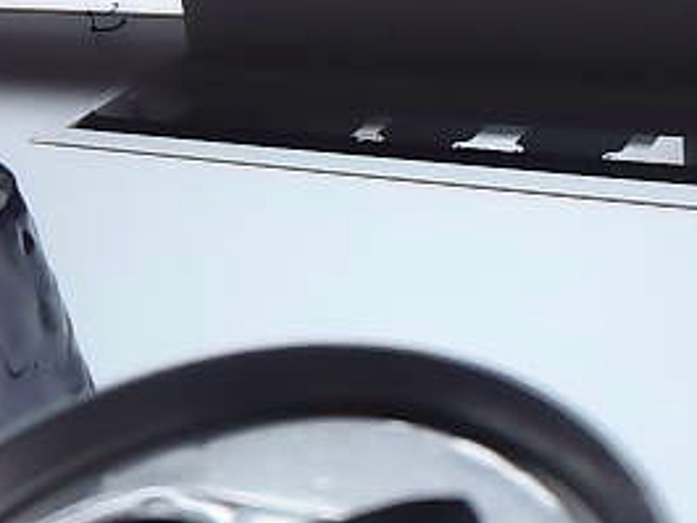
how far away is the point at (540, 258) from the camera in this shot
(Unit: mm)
It's roughly 390 mm from the lens.
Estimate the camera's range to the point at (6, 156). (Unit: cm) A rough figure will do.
56 cm from the camera.
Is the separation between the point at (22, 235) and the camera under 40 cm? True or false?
True.
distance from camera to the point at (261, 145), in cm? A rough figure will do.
The depth is 52 cm.
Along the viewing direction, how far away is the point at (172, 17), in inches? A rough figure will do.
About 28 in.
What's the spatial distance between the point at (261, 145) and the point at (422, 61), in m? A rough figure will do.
I get 0.09 m.
